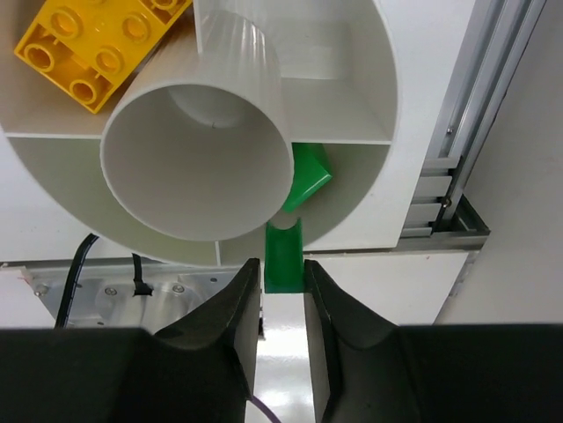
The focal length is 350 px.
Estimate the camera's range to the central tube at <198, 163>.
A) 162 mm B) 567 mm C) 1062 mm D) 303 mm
A)

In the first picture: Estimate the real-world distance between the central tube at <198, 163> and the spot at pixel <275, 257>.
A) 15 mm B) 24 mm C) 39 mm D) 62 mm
D)

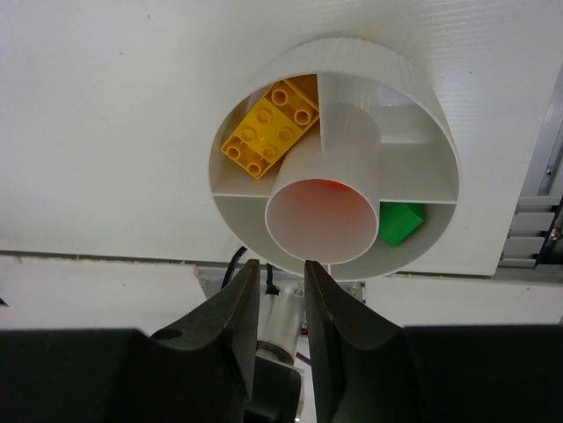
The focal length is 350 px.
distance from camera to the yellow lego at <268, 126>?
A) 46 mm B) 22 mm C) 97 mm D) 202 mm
D)

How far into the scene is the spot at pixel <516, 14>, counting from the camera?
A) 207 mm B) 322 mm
A)

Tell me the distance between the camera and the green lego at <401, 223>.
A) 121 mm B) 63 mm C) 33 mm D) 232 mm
D)

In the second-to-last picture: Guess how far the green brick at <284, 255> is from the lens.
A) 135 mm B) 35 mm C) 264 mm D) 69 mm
A)

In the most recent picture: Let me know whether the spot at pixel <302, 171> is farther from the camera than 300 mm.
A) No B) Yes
A)

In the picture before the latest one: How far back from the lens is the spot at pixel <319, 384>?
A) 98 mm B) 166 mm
A)

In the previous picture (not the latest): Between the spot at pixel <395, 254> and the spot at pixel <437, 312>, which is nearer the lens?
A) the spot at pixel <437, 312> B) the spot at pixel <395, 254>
B)

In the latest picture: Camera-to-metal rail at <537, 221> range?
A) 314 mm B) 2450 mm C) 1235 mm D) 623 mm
A)

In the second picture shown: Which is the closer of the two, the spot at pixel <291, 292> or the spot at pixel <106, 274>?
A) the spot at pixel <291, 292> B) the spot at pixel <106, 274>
A)

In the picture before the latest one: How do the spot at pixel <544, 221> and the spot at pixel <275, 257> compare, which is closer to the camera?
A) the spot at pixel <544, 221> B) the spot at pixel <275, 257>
B)

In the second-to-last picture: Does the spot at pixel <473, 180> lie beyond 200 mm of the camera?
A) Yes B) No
A)

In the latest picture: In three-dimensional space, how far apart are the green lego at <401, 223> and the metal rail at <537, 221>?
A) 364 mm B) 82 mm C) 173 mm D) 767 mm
C)

